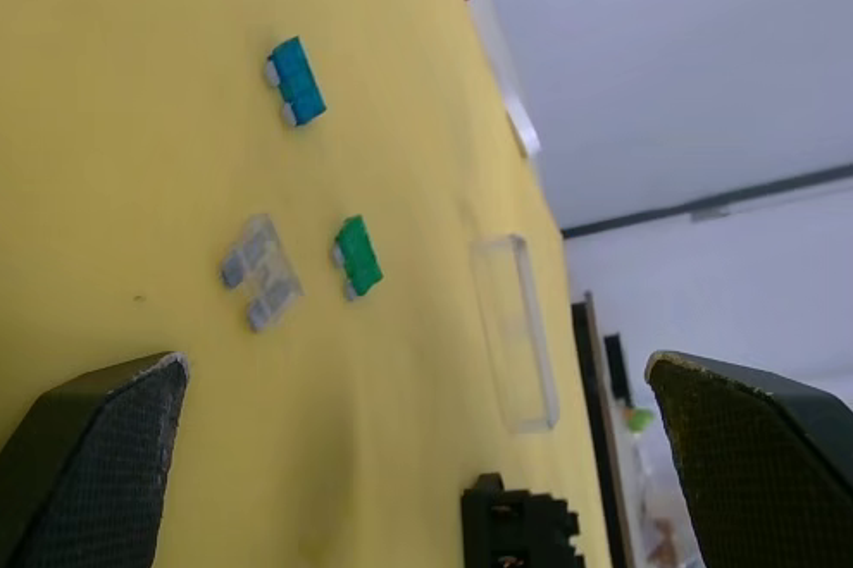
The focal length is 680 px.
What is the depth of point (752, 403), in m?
0.07
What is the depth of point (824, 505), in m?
0.06
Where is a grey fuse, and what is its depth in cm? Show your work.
Location: (259, 276)
Opposite edges: (239, 236), (280, 316)
Apparent size = sqrt((280 - 239)^2 + (316 - 236)^2) = 90 px
Actual size: about 1.7 cm
Depth = focal length * actual size / apparent size = 680 * 1.7 / 90 = 12.8 cm
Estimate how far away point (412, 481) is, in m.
0.18
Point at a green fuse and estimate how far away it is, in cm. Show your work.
Location: (359, 253)
Opposite edges: (343, 225), (367, 291)
Apparent size = sqrt((367 - 343)^2 + (291 - 225)^2) = 70 px
Actual size: about 1.8 cm
Depth = focal length * actual size / apparent size = 680 * 1.8 / 70 = 17.5 cm
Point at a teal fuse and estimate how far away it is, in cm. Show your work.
Location: (295, 81)
Opposite edges: (279, 44), (308, 123)
Apparent size = sqrt((308 - 279)^2 + (123 - 44)^2) = 84 px
Actual size: about 1.9 cm
Depth = focal length * actual size / apparent size = 680 * 1.9 / 84 = 15.4 cm
